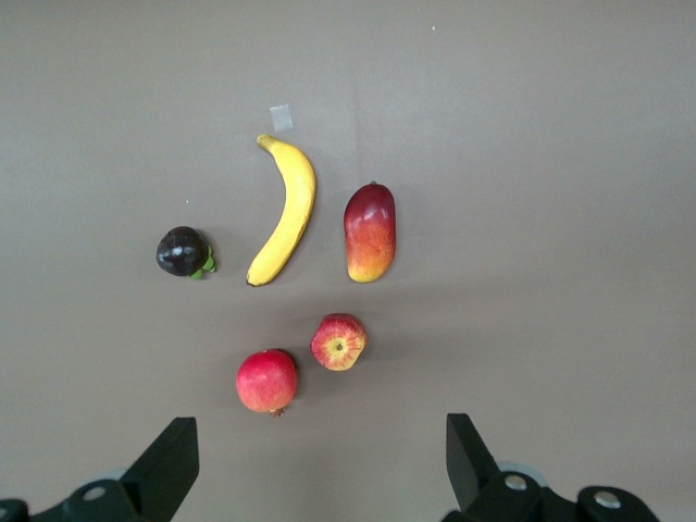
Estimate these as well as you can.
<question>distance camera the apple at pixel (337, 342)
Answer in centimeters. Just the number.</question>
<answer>51.5</answer>
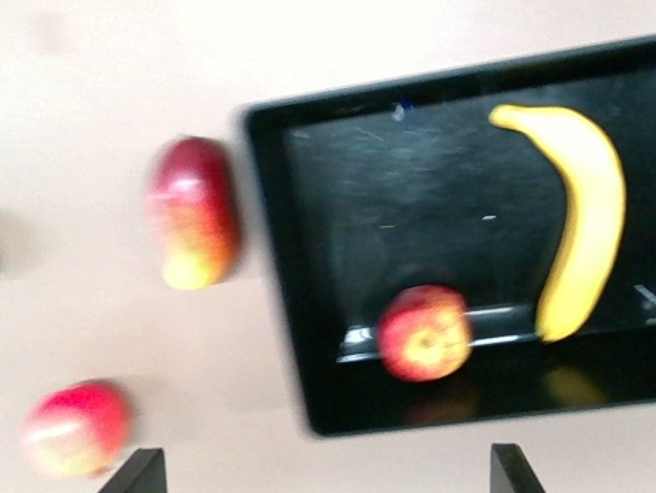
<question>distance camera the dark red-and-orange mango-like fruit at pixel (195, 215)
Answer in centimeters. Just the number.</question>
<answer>41.4</answer>
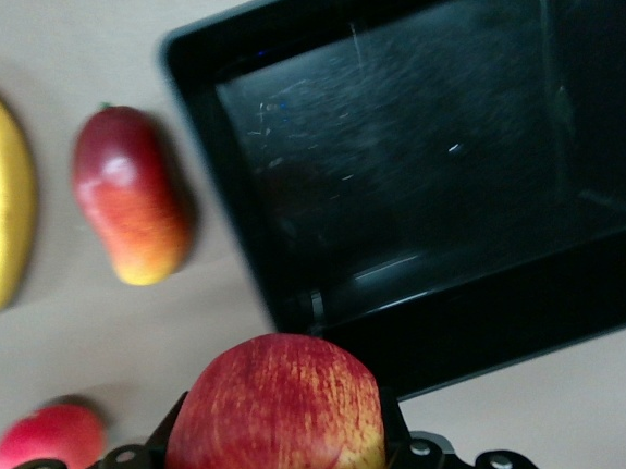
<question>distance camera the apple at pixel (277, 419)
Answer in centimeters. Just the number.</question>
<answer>10.6</answer>
